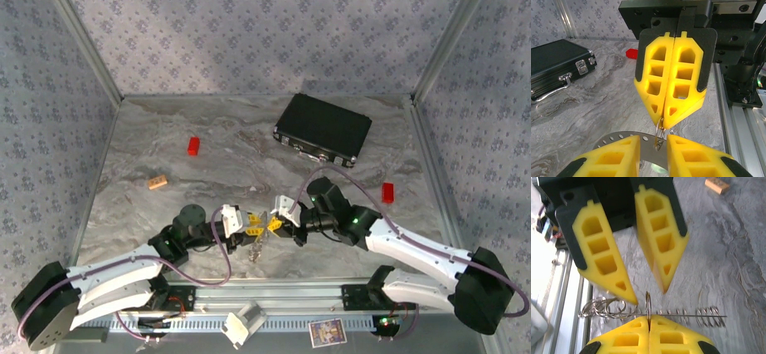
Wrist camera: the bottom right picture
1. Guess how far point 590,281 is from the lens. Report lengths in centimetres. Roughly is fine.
about 9 centimetres
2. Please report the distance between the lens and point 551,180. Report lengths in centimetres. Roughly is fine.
about 9 centimetres
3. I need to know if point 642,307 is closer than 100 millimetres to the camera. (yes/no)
no
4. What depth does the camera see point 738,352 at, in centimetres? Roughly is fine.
about 22 centimetres
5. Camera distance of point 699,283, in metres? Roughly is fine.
about 0.28 metres
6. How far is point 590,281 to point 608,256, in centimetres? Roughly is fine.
about 2 centimetres
